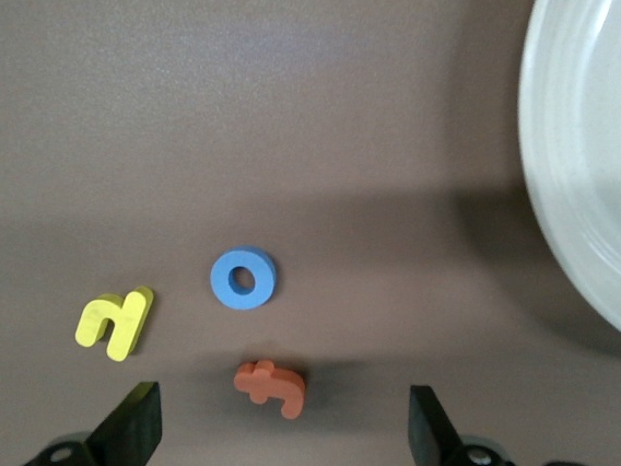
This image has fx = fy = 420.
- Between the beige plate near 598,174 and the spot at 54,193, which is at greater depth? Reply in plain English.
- Of the pair the beige plate near 598,174 and the spot at 54,193, the one farther out is the spot at 54,193.
